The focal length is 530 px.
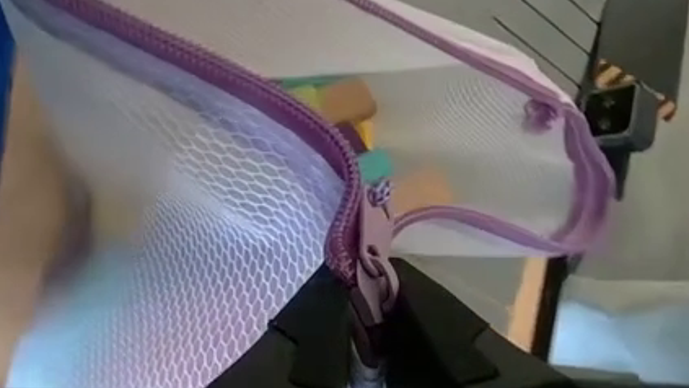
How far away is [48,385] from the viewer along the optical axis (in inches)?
8.52

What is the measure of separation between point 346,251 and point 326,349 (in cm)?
3.1

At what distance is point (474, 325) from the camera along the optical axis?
76 mm

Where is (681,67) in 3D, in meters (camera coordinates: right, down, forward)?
(1.203, -0.453, 1.967)

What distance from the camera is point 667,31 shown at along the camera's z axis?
194.8 cm

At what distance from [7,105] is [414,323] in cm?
25.3

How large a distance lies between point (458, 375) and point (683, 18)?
2390 millimetres

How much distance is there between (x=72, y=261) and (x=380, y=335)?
223mm

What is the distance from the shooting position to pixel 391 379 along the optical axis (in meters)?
0.08

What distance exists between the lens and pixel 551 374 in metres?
0.06

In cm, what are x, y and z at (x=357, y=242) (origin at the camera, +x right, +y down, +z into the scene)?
(0.2, 0.9, 9.9)

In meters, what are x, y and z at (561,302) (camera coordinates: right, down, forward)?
(0.164, 0.083, 0.416)

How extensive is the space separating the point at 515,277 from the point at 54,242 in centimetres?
30.7

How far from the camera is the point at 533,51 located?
1.409ft

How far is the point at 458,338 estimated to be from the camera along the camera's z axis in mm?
71

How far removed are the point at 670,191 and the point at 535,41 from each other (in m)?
1.70

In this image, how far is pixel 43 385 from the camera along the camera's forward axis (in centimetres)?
22.0

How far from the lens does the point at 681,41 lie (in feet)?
6.50
